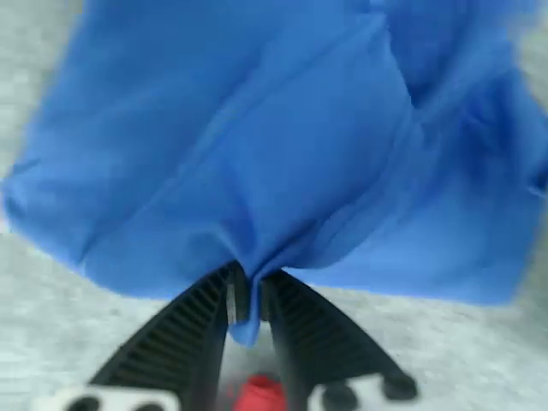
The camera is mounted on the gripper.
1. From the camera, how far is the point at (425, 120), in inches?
Close to 6 in.
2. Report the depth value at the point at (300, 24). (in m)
About 0.13 m.
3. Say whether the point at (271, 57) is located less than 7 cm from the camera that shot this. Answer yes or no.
No
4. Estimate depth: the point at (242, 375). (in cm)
Approximately 23 cm.
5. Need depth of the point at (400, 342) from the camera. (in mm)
222 mm from the camera.
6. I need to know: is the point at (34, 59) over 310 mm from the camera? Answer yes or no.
No
